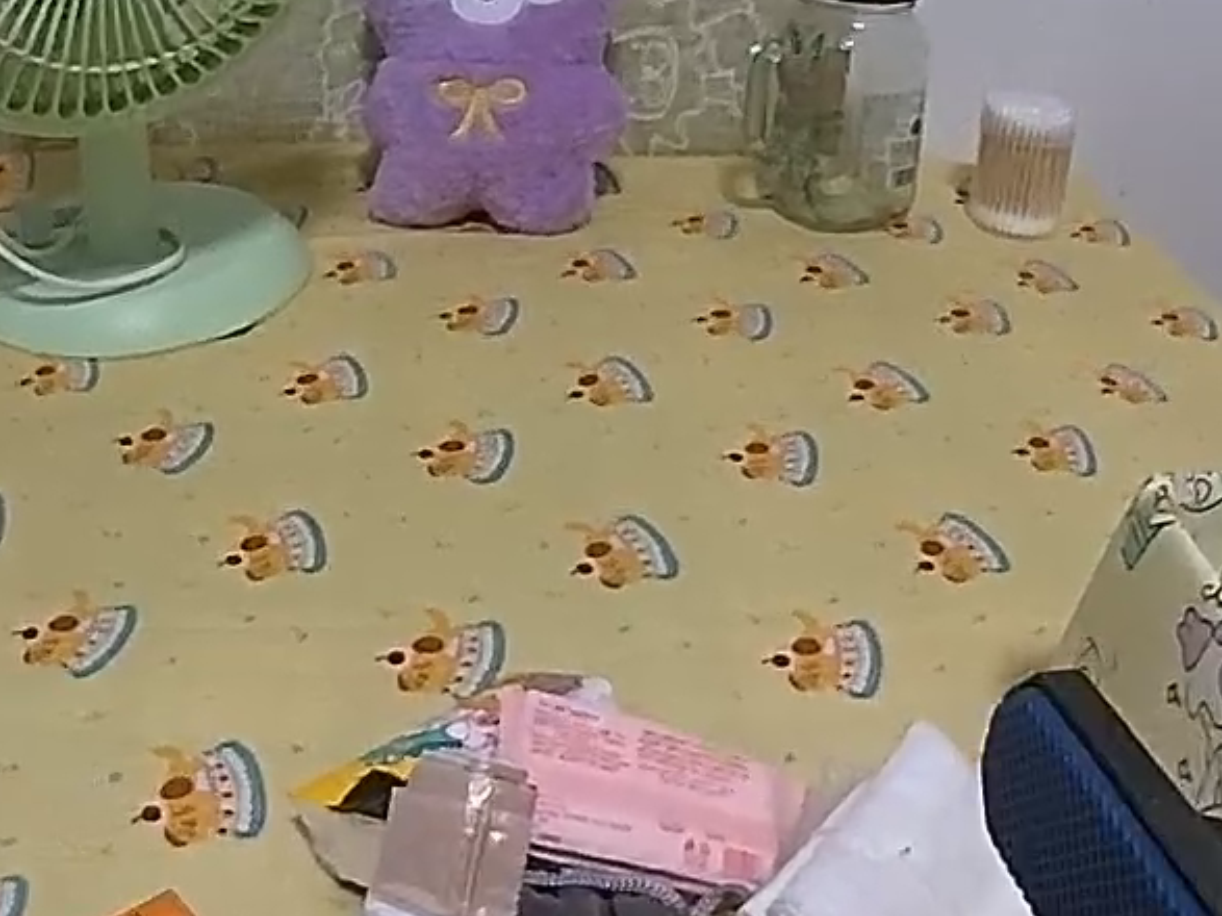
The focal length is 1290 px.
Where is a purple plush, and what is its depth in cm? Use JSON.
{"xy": [492, 38], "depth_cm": 63.8}
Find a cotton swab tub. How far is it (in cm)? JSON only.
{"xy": [1021, 163], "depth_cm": 65.0}
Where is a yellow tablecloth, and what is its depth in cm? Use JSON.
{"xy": [434, 463], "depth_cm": 47.2}
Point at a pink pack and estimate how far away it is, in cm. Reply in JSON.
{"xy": [642, 796], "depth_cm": 27.9}
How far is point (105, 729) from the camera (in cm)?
34.5
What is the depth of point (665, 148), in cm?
77.4
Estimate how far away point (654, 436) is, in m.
0.486
